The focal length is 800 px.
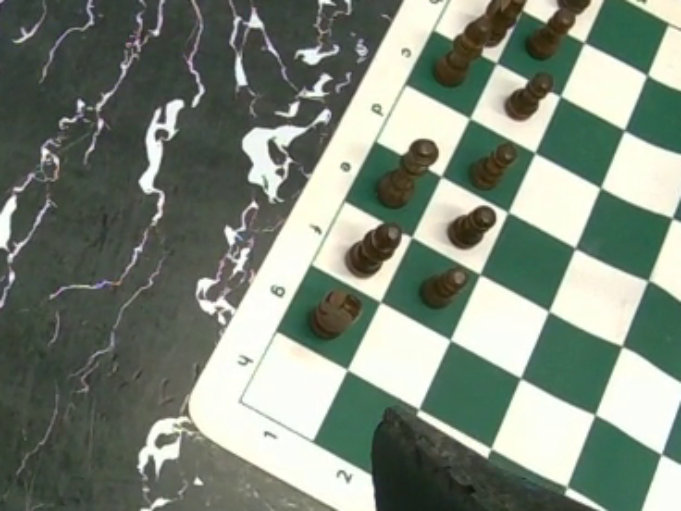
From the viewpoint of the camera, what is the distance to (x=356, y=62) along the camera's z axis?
1.401 ft

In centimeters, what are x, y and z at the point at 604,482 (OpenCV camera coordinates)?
(11.8, 10.4, 38.3)

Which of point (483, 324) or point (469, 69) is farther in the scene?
point (469, 69)

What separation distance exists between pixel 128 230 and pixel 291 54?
126 mm

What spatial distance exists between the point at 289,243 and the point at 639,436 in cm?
18.5

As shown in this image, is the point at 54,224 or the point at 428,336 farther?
the point at 428,336

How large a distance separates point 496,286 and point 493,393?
0.052 meters

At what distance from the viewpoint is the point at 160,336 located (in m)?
0.354

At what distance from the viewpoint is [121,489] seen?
32.8cm

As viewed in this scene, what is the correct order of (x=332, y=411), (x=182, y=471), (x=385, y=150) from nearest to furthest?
(x=182, y=471) < (x=332, y=411) < (x=385, y=150)

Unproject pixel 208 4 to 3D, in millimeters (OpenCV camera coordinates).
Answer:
(-69, -129, 417)

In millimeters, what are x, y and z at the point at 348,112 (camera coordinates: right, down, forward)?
(2, -71, 414)

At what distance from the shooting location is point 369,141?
0.411 m

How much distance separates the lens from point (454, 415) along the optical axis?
377mm

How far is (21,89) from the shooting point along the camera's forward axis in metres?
0.377

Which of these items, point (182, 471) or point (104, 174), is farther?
point (104, 174)

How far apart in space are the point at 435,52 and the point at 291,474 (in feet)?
0.754

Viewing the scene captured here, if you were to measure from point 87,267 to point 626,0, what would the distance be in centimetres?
32.4

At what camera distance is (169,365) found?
1.152 ft

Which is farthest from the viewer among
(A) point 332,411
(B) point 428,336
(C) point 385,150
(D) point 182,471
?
(C) point 385,150

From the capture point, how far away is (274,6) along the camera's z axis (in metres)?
0.426

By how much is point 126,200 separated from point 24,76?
3.23 inches

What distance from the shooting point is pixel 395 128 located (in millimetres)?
418
